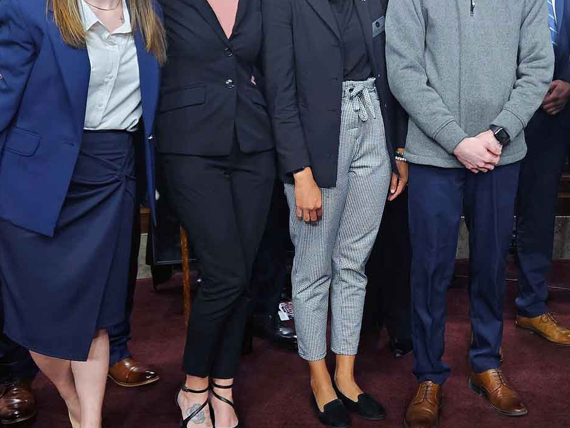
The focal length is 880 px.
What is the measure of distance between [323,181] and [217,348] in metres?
0.58

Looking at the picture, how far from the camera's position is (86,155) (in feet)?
7.57

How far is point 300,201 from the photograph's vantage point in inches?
99.8

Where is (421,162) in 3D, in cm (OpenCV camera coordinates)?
(40, -15, 258)

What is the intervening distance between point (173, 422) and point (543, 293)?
148 cm

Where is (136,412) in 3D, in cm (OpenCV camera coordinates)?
(-45, 62, 295)

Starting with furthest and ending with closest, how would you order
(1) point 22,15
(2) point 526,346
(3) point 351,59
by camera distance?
(2) point 526,346, (3) point 351,59, (1) point 22,15

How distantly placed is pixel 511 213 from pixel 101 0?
1308 mm

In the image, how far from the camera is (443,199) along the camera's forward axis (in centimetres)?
260

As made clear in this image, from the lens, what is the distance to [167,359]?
341 cm

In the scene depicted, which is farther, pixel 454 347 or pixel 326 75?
pixel 454 347

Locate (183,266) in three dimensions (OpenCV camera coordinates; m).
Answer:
(-0.35, 0.19, 3.32)

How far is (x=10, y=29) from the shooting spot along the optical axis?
2.20 m

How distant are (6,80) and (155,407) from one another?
123cm

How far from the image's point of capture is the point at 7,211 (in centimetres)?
228

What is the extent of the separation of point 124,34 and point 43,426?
128 cm

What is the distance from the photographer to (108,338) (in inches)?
102

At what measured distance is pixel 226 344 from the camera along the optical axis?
2.66 meters

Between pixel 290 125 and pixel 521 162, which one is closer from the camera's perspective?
pixel 290 125

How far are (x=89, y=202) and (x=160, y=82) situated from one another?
0.36 metres

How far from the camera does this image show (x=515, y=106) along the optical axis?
2.52 m

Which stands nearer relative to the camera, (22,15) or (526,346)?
(22,15)

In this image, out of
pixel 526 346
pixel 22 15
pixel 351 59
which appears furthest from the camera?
pixel 526 346
